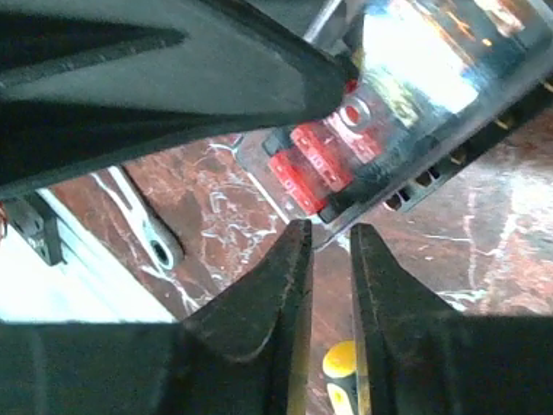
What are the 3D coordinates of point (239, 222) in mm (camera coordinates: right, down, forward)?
(-16, 6, 257)

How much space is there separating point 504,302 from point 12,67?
0.144 meters

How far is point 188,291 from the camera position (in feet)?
1.100

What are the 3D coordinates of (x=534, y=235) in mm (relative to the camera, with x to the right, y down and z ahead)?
(70, 8, 150)

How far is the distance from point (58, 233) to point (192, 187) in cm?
22.1

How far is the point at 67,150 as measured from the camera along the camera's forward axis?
0.383 feet

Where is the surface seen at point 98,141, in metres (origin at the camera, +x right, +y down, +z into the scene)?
(-0.035, -0.013, 0.117)

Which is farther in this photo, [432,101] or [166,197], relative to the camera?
[166,197]

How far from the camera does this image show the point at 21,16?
97 mm

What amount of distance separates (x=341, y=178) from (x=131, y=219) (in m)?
0.228

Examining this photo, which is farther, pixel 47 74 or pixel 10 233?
pixel 10 233

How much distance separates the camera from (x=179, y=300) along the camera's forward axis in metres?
0.352

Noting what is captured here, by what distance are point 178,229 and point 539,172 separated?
0.203 meters

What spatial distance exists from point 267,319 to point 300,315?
0.061 feet

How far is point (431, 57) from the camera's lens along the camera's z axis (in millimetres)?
104

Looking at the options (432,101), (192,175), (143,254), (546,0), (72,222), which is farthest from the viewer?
(72,222)

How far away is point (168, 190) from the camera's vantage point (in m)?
0.290

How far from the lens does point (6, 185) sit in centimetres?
11.5

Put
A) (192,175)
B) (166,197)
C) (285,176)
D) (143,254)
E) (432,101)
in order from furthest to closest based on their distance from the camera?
(143,254) > (166,197) > (192,175) > (285,176) > (432,101)

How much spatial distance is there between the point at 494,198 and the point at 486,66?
0.064 m

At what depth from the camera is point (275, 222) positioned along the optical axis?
9.33 inches

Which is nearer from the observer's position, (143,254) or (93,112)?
(93,112)

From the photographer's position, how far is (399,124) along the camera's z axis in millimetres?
116
